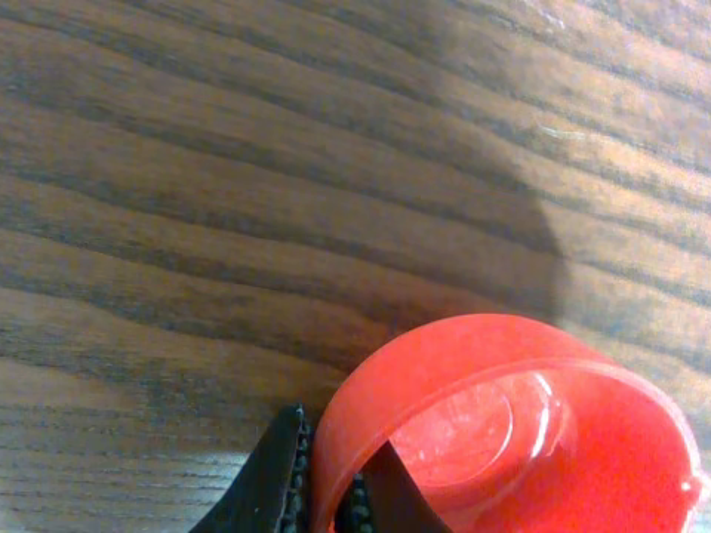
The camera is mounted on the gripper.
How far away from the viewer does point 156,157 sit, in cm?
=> Estimated at 8.1cm.
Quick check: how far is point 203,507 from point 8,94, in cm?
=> About 8.2cm, straight-line.
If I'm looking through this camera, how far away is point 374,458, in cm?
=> Approximately 7.3cm.
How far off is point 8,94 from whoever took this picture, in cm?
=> That's 7.3cm.
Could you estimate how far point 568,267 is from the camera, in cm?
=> 11.1cm.
